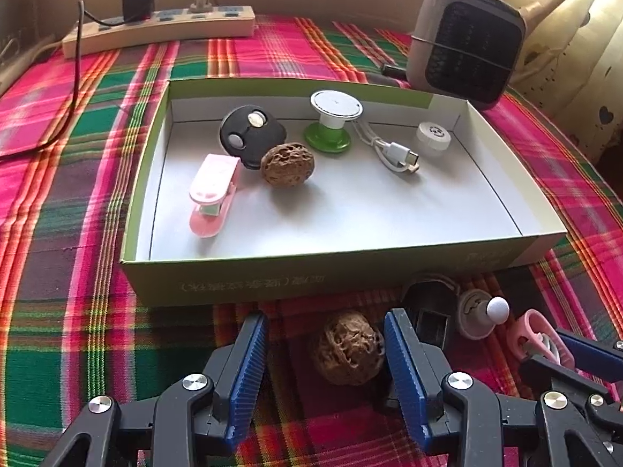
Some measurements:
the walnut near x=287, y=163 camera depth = 17 cm
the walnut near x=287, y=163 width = 3 cm
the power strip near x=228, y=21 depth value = 33 cm
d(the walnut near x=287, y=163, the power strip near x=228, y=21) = 29 cm
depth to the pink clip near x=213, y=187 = 15 cm
